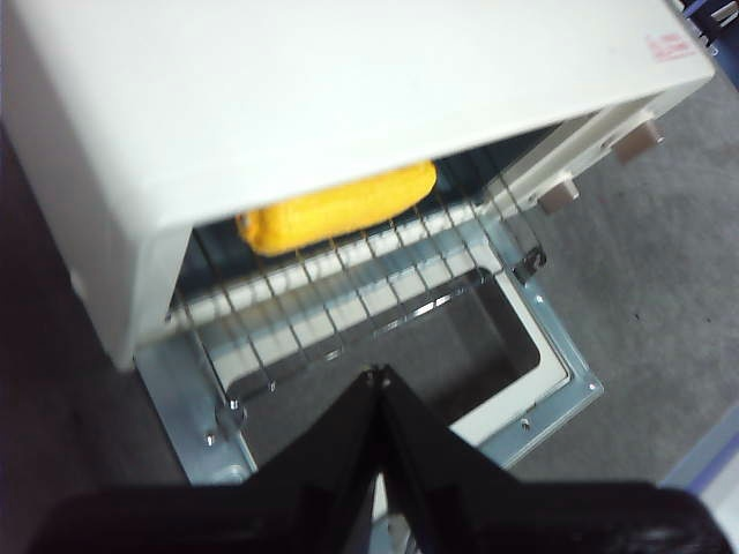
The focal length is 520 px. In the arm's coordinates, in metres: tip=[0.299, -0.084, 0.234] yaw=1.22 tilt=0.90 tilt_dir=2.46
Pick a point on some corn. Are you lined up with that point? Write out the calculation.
Corn: at (285, 225)
Going straight down, the gripper lands at: (232, 491)
Offset right in the picture ~ -0.008 m, ignoring height (the point only appears right of the landing spot because of the viewpoint)
Offset up in the picture ~ 0.108 m
Picture right, in the arm's axes = (cos(yaw), sin(yaw)) = (cos(1.22), sin(1.22)) = (0.344, 0.939)
Picture up, in the arm's axes = (-sin(yaw), cos(yaw)) = (-0.939, 0.344)
Move = offset right * picture right + offset up * picture up = -0.008 * (0.344, 0.939) + 0.108 * (-0.939, 0.344) = (-0.104, 0.030) m
Goal = tip + move = (0.299, -0.084) + (-0.104, 0.030) = (0.195, -0.054) m
Distance to move = sqrt((-0.104)**2 + 0.030**2) = 0.108 m
Lined up (within 0.02 m)? 0.108 >= 0.02, so no
